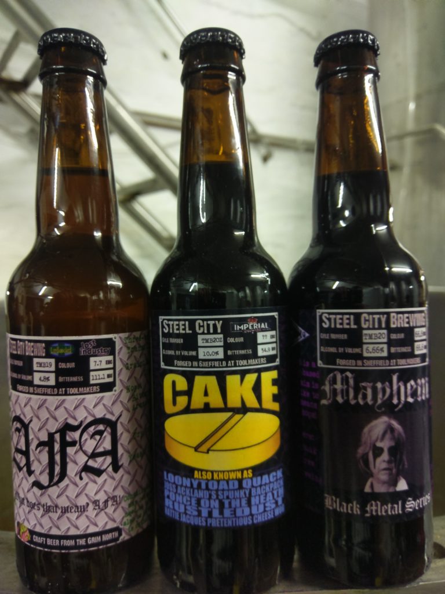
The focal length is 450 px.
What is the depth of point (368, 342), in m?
0.17
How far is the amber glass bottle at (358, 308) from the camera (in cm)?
20.2
